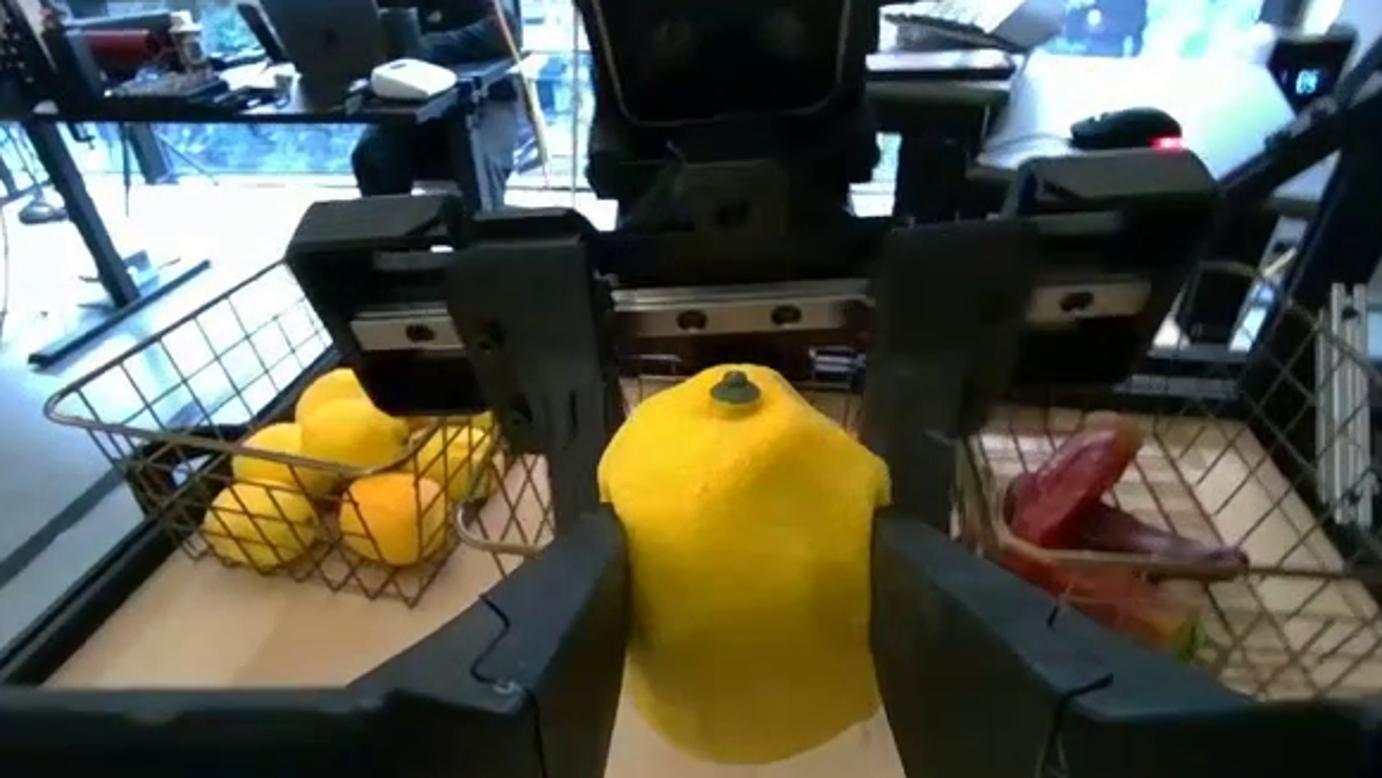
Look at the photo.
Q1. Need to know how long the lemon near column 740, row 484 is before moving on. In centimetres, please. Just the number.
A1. 5.6

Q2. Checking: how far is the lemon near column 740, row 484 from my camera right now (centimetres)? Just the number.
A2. 9.4

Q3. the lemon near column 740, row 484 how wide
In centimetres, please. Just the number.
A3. 3.0

